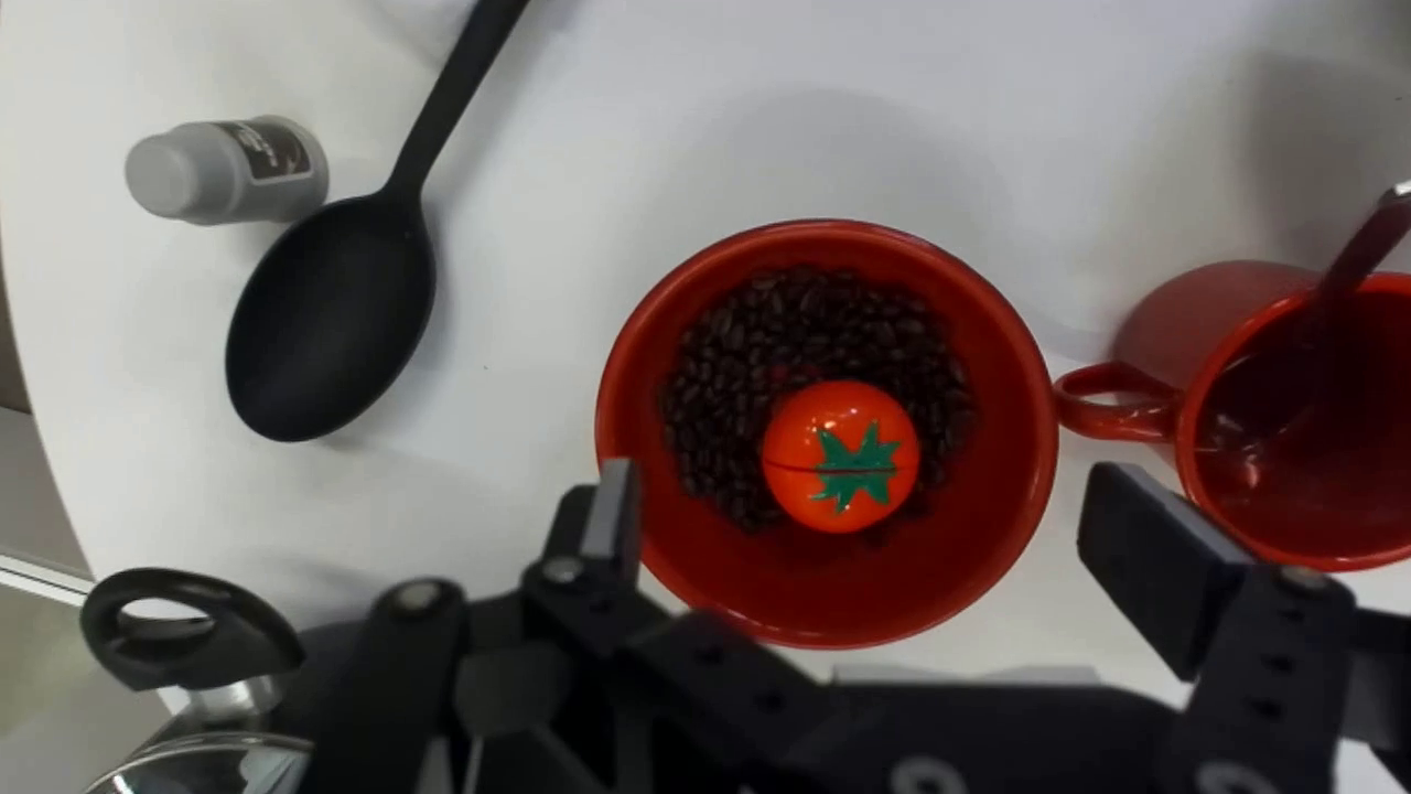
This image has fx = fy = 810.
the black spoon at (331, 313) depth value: 34 centimeters
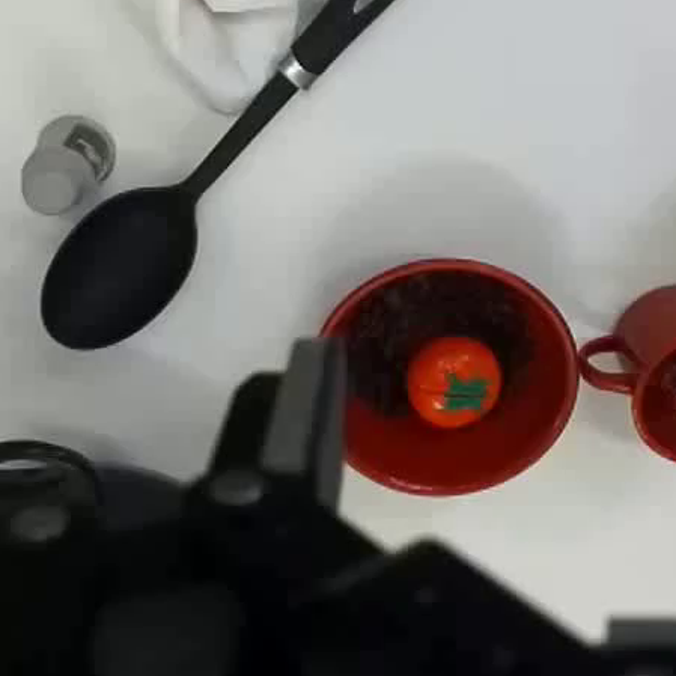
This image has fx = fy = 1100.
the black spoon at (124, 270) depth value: 66 centimeters
